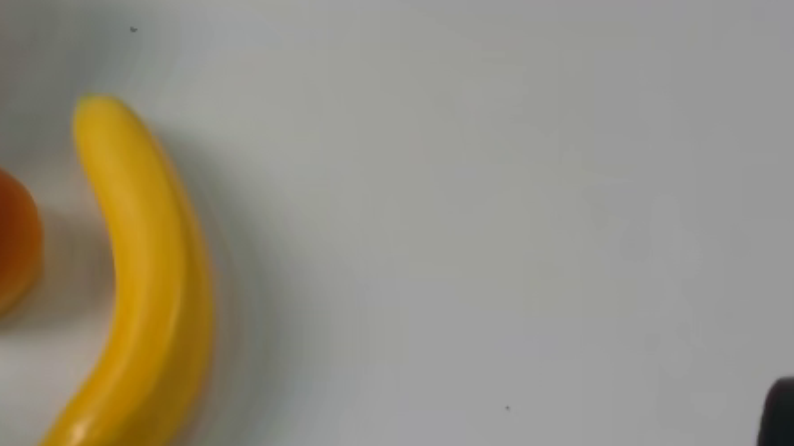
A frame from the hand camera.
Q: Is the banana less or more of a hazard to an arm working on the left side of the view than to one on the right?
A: more
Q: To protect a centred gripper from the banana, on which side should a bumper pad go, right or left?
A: left
